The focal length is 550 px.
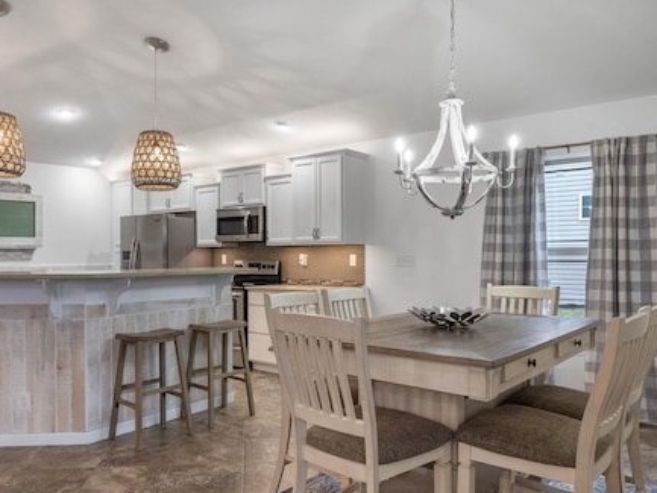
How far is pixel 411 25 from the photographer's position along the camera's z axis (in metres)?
3.50

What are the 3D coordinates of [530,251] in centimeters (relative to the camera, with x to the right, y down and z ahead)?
(154, 4, 438)

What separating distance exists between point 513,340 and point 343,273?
132 inches

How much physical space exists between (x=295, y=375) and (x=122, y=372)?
1808 mm

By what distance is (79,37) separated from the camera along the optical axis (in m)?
3.85

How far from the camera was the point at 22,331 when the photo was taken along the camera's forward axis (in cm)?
318

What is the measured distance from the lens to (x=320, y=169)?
5.25 metres

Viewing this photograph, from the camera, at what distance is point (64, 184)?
6772 millimetres

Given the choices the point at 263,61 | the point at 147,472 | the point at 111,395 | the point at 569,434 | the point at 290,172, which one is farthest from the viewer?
the point at 290,172

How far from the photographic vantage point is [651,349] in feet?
7.21

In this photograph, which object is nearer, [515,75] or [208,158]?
[515,75]

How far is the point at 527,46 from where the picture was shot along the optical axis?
3.62 m

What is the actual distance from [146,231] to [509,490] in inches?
203

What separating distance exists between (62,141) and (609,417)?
19.3 feet

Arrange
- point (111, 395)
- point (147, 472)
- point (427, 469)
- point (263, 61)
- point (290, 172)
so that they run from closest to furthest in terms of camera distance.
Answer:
point (427, 469) < point (147, 472) < point (111, 395) < point (263, 61) < point (290, 172)

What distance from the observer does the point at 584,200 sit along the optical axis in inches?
173

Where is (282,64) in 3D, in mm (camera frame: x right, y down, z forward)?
(-345, -1337, 4077)

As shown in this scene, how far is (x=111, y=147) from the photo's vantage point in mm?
6240

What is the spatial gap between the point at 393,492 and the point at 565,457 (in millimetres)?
787

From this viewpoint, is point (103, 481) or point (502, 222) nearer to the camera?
point (103, 481)

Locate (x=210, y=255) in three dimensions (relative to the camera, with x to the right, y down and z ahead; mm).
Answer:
(-1479, 115, 6697)

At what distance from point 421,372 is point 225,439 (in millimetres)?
1911

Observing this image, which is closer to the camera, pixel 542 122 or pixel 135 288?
pixel 135 288
